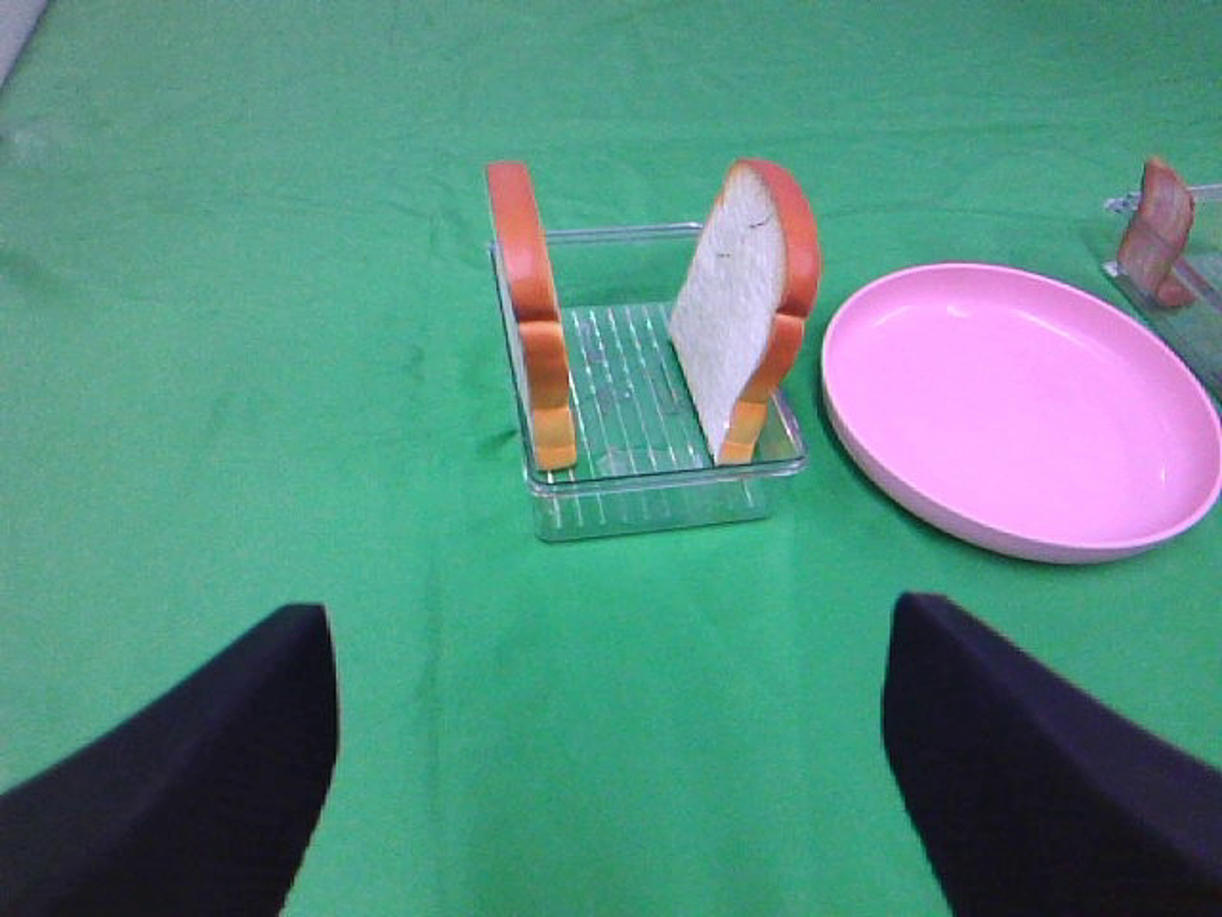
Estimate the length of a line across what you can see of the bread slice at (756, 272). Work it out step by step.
Real span ≈ 13.7 cm
Edge pixels: (701, 427), (791, 177)
Span in the image = sqrt((791 - 701)^2 + (427 - 177)^2) = 266 px
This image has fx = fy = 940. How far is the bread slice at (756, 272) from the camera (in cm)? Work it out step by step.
Distance = focal length * real span / span in the image = 940 * 13.7 / 266 = 48.4 cm
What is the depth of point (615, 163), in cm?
68.5
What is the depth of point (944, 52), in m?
0.847
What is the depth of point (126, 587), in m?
0.420
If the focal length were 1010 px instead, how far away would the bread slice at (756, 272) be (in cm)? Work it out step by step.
Distance = focal length * real span / span in the image = 1010 * 13.7 / 266 = 52.0 cm
